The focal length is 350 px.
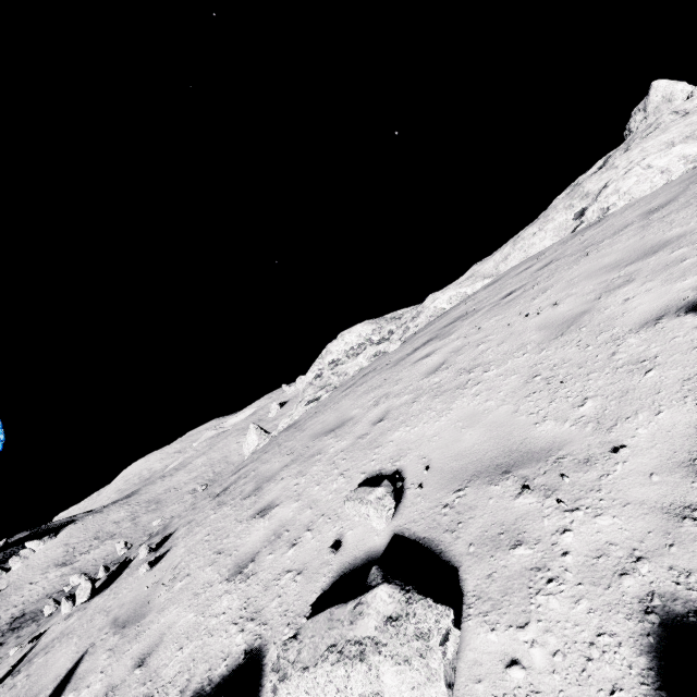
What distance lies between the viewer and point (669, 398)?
273cm

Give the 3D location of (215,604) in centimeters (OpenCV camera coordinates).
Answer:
(-158, 304, 413)

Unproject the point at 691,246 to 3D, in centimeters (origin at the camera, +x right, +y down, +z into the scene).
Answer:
(437, -130, 445)

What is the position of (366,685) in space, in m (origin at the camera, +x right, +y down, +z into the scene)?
(0.10, 1.92, 1.99)

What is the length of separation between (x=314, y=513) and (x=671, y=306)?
4705 millimetres

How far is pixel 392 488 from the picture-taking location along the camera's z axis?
11.8ft

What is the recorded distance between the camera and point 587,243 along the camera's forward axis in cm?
750

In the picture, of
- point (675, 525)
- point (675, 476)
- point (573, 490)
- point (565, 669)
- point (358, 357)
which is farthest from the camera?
point (358, 357)

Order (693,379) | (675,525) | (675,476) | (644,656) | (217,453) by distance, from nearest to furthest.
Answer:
1. (644,656)
2. (675,525)
3. (675,476)
4. (693,379)
5. (217,453)

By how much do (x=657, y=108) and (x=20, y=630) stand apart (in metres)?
62.6

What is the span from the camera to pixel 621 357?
3.47 m

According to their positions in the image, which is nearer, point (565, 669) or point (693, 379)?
point (565, 669)

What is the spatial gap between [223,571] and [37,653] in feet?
17.1

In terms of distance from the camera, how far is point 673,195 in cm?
668

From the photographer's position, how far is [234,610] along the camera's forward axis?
12.5 feet

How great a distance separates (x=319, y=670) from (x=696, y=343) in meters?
3.88

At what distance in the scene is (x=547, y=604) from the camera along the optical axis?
204 centimetres

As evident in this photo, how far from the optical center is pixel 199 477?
6047cm

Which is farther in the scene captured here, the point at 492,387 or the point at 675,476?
the point at 492,387

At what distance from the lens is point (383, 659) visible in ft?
6.64

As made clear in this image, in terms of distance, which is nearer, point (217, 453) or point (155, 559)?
point (155, 559)

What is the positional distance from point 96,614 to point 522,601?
7544mm

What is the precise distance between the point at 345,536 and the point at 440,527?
117cm
